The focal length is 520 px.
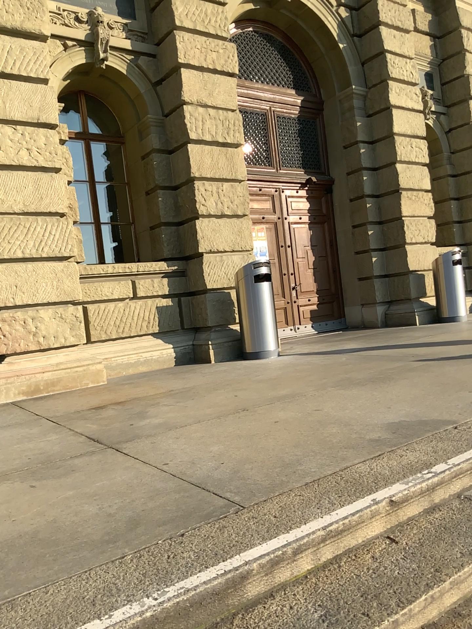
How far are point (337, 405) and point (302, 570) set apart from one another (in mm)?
1846

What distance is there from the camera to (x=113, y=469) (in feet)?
8.44

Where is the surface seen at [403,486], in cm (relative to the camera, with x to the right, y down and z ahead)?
(65, 69, 202)

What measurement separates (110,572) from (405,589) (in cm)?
90

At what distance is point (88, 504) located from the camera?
2146 millimetres

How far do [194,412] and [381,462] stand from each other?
1679mm

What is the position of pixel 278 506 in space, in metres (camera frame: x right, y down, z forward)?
(0.16, 0.73, 1.92)

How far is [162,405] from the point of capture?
13.3 ft

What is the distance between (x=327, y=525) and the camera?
5.93 feet

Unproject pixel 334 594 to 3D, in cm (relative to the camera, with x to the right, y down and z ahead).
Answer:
(30, 88, 159)

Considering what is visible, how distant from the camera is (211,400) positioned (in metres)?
4.08

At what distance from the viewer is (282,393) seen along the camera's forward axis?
4.13 m

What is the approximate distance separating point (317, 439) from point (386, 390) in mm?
1305

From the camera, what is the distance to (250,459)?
2516 millimetres

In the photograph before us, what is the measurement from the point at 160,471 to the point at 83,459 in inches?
21.4

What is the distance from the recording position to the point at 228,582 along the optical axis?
5.07ft

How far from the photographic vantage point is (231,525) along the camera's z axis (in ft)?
5.93
